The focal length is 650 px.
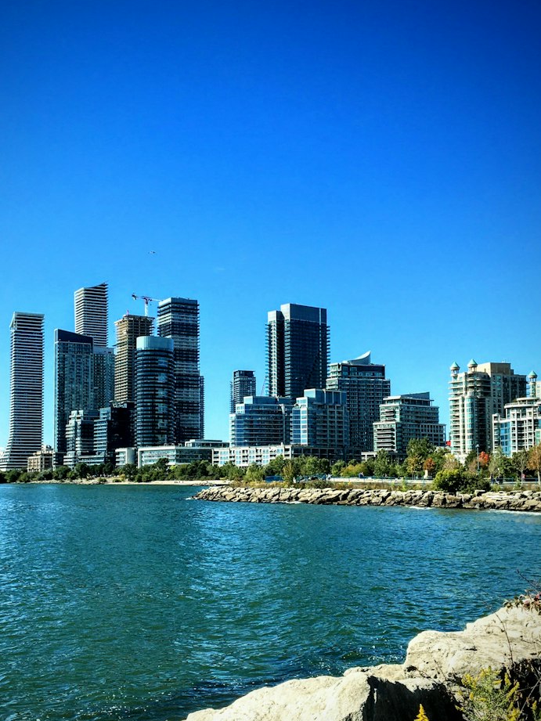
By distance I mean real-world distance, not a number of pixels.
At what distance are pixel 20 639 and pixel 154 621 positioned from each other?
5492mm

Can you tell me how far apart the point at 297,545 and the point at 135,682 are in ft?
132

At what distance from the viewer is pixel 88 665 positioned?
2022cm

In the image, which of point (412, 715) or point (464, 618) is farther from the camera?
point (464, 618)

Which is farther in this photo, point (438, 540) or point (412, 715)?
point (438, 540)

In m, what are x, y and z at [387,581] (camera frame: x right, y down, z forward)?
(6.71, 12.86, 37.12)

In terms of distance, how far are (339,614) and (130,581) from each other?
49.7 feet

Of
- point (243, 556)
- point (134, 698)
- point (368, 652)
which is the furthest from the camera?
point (243, 556)

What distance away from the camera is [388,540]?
60966 millimetres

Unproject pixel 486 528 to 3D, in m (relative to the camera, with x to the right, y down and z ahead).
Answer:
(23.73, 18.81, 72.00)

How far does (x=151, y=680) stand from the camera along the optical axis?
61.1ft

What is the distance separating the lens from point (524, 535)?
208 feet

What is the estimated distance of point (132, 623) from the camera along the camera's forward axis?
26223 millimetres

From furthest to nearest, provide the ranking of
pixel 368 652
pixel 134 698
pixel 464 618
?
pixel 464 618 > pixel 368 652 > pixel 134 698

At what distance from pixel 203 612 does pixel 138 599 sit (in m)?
4.84

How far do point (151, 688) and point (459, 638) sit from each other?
369 inches

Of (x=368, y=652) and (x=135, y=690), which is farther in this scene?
(x=368, y=652)

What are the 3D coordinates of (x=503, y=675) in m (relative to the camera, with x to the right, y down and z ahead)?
(3.74, 5.10, 10.32)

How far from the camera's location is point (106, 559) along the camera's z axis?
4746 cm

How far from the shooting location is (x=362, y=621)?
2656 centimetres

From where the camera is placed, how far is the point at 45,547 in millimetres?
55683

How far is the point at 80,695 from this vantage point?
17.4 m

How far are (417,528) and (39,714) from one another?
63422 millimetres
